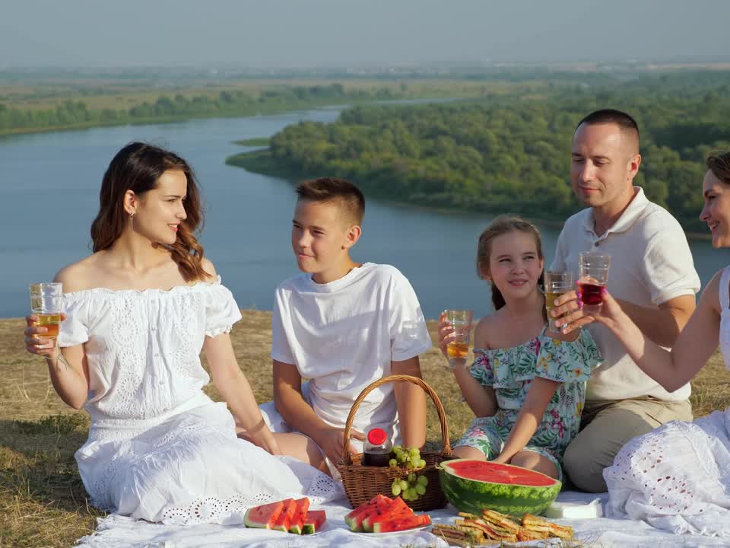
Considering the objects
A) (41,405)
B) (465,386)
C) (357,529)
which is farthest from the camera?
(41,405)

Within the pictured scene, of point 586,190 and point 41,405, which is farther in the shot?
point 41,405

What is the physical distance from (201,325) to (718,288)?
2420 mm

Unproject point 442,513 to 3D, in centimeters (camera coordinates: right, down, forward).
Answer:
(35, 108, 440)

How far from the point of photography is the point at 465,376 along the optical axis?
4.70 metres

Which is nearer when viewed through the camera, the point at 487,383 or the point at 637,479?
the point at 637,479

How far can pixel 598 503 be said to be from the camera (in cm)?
430

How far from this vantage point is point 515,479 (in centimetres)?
418

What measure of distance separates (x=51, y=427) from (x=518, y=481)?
3.33 m

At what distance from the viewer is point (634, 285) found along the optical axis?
16.2 ft

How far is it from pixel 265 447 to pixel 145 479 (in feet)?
2.37

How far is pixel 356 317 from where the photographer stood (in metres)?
4.90

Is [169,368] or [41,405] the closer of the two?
[169,368]

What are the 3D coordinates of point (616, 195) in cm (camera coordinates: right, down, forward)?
(130, -41, 496)

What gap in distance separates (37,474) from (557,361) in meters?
2.67

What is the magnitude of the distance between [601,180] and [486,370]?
3.75 feet

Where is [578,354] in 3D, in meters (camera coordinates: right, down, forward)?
(1.03, 0.39, 4.66)

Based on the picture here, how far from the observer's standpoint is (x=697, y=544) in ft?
12.2

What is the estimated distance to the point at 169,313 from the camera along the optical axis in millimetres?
4665

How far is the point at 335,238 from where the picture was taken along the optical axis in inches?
191

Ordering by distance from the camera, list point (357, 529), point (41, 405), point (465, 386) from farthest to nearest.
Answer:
point (41, 405) > point (465, 386) > point (357, 529)

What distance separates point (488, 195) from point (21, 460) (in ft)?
235

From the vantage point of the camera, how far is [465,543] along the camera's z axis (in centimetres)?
375
